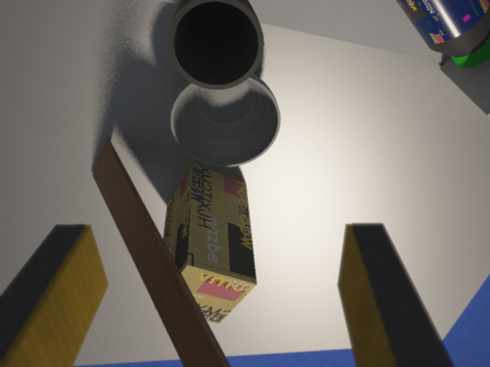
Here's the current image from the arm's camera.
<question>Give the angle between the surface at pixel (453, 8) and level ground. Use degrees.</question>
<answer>5 deg</answer>
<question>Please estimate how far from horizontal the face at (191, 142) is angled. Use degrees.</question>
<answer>77 deg</answer>
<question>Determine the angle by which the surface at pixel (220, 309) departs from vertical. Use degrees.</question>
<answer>90 deg</answer>
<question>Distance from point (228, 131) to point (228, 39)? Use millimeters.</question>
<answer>91 mm</answer>
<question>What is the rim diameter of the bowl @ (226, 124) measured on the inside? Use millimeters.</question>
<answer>83 mm</answer>
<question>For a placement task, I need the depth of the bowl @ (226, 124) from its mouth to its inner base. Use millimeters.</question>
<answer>40 mm</answer>
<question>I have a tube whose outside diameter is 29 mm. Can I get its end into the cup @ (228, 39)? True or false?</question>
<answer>true</answer>
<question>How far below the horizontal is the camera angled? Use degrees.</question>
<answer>49 deg</answer>
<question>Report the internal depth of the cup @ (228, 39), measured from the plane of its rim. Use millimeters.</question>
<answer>78 mm</answer>
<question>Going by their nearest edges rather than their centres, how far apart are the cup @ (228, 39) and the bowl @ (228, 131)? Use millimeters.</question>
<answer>9 mm</answer>
